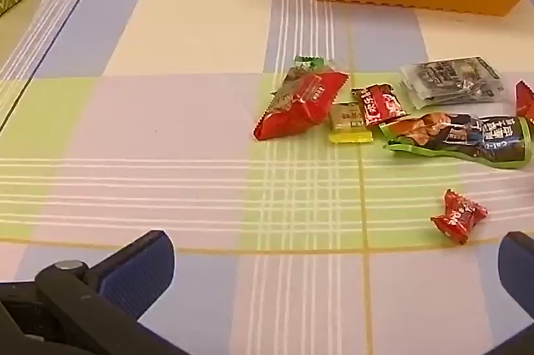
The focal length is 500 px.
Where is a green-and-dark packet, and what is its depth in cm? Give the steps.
Position in the image: (460, 140)
Edge pixels: (384, 135), (531, 143)
Size in the image = sqrt((531 - 384)^2 + (143 - 135)^2) = 147 px
True size ≈ 10.9 cm
Distance from the camera = focal length * true size / size in the image = 500 * 10.9 / 147 = 37.1 cm
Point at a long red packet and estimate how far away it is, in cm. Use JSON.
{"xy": [300, 104], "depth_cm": 34.0}
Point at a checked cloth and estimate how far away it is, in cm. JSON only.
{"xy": [150, 160], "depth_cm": 34.3}
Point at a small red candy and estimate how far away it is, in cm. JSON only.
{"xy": [458, 217], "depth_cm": 29.9}
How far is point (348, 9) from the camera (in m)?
0.50
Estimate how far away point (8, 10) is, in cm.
106.5
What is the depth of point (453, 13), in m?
0.51
